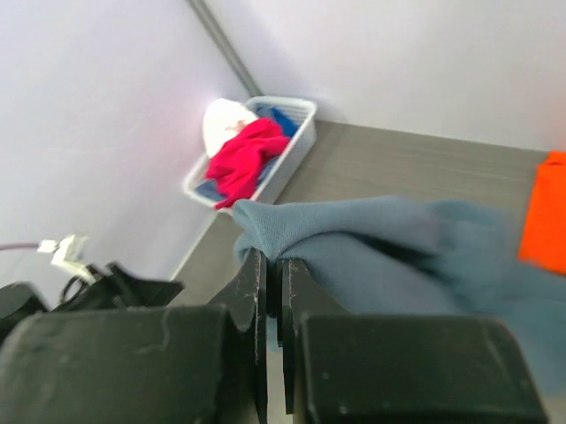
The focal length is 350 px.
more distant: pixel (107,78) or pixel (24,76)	pixel (107,78)
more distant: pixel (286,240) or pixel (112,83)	pixel (112,83)
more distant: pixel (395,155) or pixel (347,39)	pixel (395,155)
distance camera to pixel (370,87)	75.2 centimeters
